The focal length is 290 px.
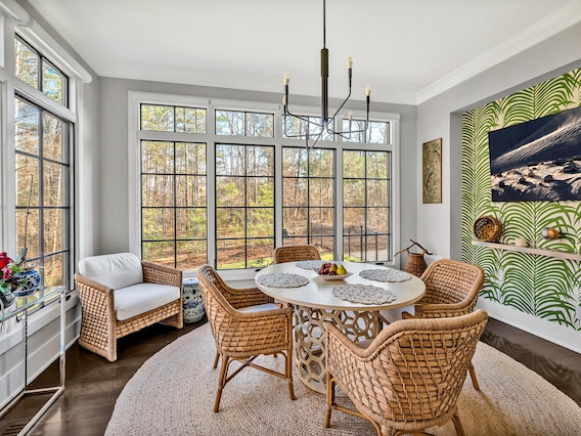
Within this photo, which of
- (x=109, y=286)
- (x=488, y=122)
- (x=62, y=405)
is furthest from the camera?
(x=488, y=122)

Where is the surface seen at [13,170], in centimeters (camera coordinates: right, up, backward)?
(-189, 32, -194)

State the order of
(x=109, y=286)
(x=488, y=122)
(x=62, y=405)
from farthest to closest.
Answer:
1. (x=488, y=122)
2. (x=109, y=286)
3. (x=62, y=405)

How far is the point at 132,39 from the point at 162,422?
10.1 ft

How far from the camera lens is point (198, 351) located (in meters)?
2.47

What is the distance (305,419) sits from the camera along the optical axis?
5.50ft

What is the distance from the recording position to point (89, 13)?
2.31 metres

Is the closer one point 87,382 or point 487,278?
point 87,382

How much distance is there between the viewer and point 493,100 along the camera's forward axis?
3.24m

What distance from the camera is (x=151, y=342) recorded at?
2.63 metres

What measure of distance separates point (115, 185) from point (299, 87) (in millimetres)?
2452

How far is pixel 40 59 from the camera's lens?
92.0 inches

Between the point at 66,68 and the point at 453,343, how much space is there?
11.4ft

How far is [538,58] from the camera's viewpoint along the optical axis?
259 centimetres

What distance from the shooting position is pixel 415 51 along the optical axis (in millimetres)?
2945

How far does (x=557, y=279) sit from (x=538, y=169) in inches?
41.6

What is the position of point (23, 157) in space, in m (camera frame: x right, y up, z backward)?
(-2.02, 0.46, -2.14)

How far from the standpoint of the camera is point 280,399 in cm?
184

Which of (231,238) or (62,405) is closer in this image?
(62,405)

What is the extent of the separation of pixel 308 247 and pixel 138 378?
1.87 m

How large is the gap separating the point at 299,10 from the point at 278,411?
9.32ft

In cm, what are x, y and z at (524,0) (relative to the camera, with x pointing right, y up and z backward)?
(176, 164, -222)

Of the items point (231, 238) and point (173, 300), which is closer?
point (173, 300)
